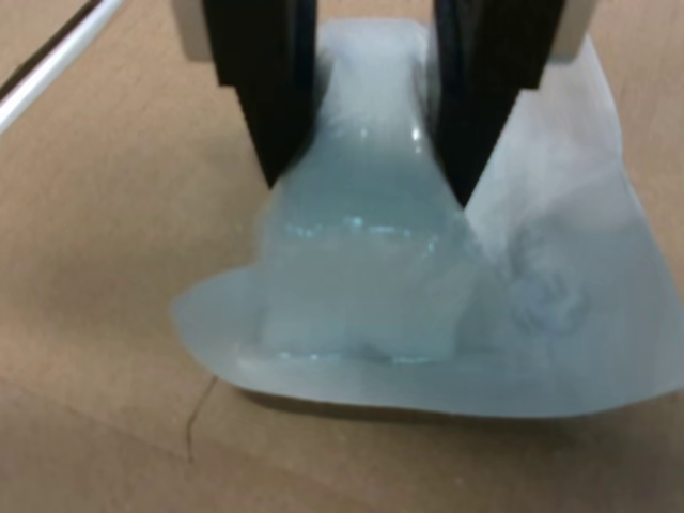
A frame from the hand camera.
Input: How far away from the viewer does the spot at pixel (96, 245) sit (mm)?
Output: Its depth is about 126 mm.
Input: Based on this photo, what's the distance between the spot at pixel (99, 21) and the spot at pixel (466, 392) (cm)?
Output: Around 13.1 cm, point to point.
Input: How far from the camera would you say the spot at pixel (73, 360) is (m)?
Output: 0.113 m or so.
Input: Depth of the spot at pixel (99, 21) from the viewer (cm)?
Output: Roughly 16.7 cm.
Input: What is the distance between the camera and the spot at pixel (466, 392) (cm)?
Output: Roughly 9.8 cm from the viewpoint.
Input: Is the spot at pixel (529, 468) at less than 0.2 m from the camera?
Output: Yes
